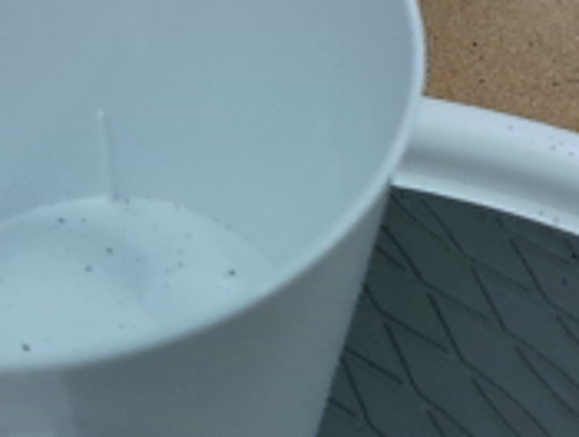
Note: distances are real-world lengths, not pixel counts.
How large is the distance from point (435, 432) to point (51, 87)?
7.9 cm

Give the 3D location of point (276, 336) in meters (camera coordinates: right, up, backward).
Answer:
(-0.001, -0.010, -0.086)

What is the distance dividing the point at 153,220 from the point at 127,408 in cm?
8.5

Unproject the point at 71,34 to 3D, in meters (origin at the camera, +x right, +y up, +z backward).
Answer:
(-0.030, 0.025, -0.139)

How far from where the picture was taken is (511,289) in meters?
0.177

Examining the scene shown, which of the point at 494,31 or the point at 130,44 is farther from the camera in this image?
the point at 494,31

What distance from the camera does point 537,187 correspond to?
0.184 metres

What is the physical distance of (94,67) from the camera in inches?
5.68

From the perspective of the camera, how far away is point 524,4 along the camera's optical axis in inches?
19.77

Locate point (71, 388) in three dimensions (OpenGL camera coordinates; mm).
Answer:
(-16, -13, -76)

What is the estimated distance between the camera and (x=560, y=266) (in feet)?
0.591

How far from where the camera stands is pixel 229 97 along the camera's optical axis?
142mm

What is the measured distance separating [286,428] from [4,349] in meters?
0.057

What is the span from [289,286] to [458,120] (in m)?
0.114

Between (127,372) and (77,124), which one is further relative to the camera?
(77,124)

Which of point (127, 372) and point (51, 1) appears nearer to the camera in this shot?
point (127, 372)

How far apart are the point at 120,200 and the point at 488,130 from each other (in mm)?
68

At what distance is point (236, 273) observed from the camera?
0.160m

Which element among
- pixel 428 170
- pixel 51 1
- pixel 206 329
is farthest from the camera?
pixel 428 170

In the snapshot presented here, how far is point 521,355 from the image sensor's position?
0.169 metres

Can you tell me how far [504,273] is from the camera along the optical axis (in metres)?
0.179

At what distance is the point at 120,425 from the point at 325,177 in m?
0.057

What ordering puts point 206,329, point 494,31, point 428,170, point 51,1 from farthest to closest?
point 494,31
point 428,170
point 51,1
point 206,329
